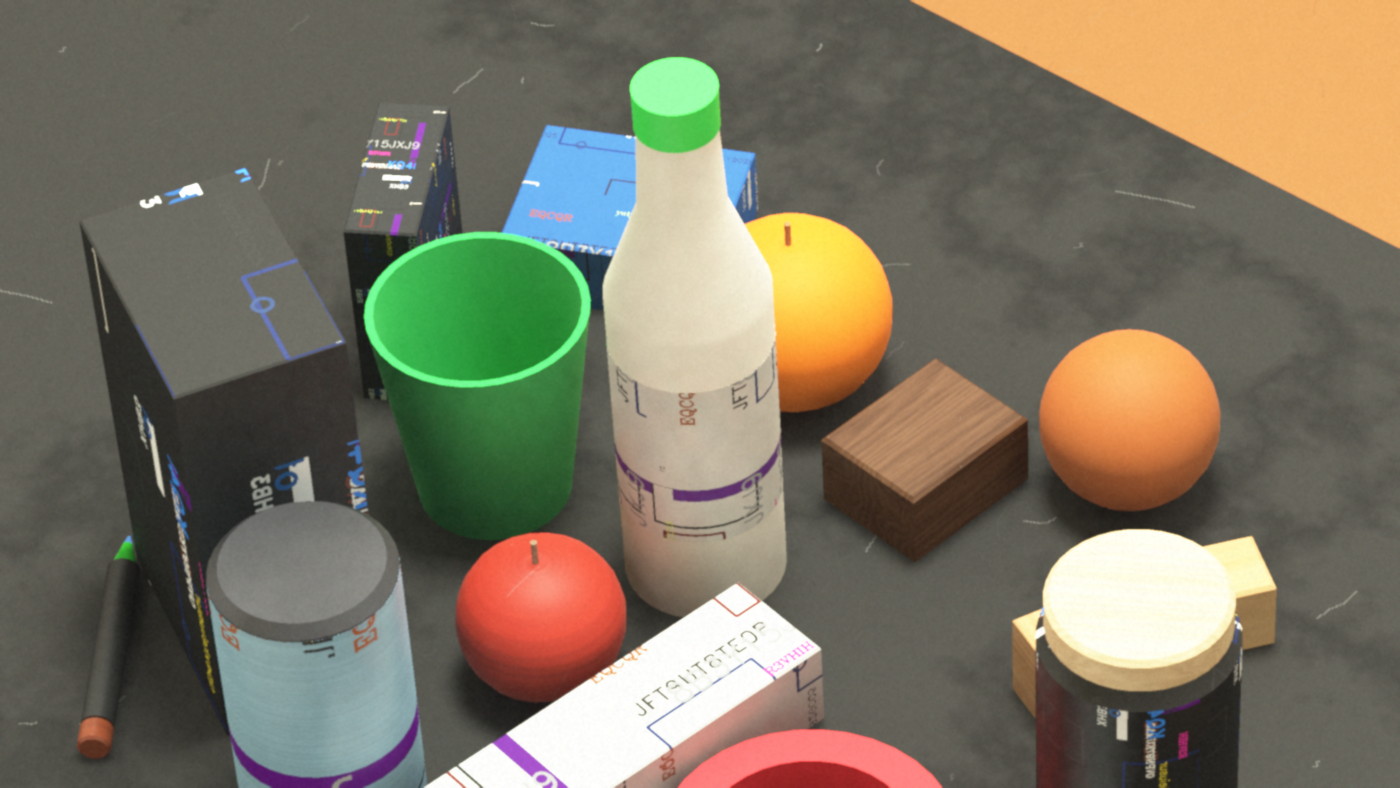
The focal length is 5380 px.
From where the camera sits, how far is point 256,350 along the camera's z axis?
72.20 inches

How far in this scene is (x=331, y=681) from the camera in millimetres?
1823

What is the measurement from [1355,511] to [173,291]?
452mm

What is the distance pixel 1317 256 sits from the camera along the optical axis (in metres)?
2.093

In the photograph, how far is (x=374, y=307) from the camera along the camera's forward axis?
196.5 centimetres

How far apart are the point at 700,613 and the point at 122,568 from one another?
0.223 m

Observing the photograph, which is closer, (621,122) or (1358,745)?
(1358,745)

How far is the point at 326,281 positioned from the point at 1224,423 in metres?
0.358

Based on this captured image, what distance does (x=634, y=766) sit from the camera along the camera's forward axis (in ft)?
6.127

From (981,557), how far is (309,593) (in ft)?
0.949

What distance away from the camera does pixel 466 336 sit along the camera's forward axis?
201.3cm

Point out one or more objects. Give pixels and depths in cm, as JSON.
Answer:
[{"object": "cup", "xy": [484, 377], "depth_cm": 202.5}, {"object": "jar", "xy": [1138, 667], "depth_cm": 173.4}]

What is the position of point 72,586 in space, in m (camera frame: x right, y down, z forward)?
(-0.233, 0.071, 1.996)

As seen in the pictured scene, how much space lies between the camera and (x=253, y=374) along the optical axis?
5.995 ft

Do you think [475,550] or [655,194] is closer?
[655,194]

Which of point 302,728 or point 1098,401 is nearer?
point 302,728

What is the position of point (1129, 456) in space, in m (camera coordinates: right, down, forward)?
(0.156, 0.023, 1.954)

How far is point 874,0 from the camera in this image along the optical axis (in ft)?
7.274
